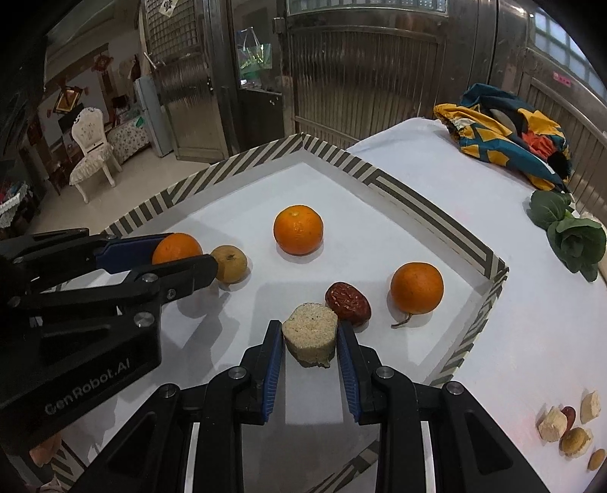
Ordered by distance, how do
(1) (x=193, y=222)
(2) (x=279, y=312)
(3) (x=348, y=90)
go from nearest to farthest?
1. (2) (x=279, y=312)
2. (1) (x=193, y=222)
3. (3) (x=348, y=90)

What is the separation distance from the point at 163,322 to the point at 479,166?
429 mm

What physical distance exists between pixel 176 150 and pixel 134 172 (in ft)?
2.152

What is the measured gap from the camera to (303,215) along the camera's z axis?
5.83 inches

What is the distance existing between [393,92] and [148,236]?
2.350 ft

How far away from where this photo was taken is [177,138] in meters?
1.789

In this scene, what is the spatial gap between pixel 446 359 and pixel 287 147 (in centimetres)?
22.7

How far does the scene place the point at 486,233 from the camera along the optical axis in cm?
17.9

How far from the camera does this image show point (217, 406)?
60 mm

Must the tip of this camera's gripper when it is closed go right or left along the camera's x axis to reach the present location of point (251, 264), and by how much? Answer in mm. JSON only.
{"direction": "left", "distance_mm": 39}

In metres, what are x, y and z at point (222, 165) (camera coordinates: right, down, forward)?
(-0.074, -0.092, 0.184)

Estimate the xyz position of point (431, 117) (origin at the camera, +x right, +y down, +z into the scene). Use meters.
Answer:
(0.341, -0.411, 0.465)

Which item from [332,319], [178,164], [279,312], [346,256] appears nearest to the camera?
[332,319]

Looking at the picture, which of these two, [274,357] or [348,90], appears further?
[348,90]

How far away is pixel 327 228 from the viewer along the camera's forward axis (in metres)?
0.179

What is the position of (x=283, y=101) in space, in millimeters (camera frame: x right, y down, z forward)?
(-102, -776, 870)

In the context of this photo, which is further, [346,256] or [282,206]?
[282,206]

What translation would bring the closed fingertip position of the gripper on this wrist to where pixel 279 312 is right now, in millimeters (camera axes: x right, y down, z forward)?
(-17, -10, 11)

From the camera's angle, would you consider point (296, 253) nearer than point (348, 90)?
Yes

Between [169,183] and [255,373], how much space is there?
218.3cm

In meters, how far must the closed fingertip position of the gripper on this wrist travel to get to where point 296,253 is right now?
0.056

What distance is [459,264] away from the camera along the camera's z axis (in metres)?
0.145

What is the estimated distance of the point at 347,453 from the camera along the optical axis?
0.299 feet

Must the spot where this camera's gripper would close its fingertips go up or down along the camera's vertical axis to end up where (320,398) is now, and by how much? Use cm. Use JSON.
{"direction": "down", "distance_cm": 3.1}

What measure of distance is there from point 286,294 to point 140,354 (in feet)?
0.333

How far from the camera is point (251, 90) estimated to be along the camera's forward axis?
1.183 meters

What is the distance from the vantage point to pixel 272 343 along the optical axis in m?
0.100
